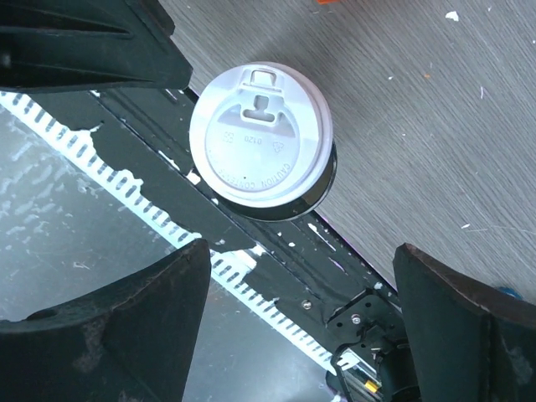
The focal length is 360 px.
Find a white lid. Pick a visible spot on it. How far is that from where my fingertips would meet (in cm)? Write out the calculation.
Where the fingertips would meet: pixel (301, 249), depth ≈ 14.9 cm
White lid: pixel (260, 123), depth ≈ 21.6 cm
Forward = object depth − fingertip depth = 21.6 − 14.9 = 6.7 cm
Right of the fingertips ≈ -2.6 cm
Down from the fingertips ≈ -6.7 cm
Straight-line distance = √(forward² + right² + down²) = √(6.7² + (-2.6)² + (-6.7)²) = 9.8 cm
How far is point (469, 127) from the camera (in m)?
0.31
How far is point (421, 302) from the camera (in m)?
0.11
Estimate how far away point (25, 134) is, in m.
0.33
